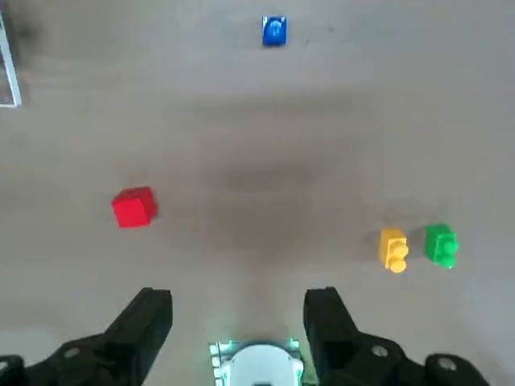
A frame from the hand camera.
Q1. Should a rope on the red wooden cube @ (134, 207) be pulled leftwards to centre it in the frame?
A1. No.

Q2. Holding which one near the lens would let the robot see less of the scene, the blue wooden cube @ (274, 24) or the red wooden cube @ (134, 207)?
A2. The red wooden cube.

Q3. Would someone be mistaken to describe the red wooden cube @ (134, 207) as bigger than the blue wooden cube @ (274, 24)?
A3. No.

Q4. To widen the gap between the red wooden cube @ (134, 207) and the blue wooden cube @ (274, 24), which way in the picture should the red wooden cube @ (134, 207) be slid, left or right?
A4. Left.

